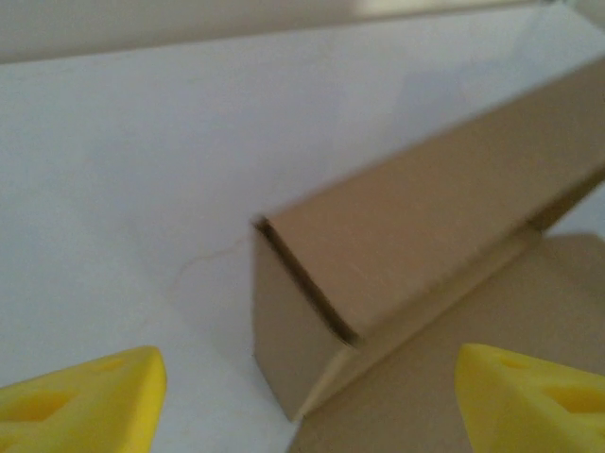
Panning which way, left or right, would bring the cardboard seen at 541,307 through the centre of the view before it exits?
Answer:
Right.
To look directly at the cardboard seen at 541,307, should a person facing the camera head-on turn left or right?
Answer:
Left.
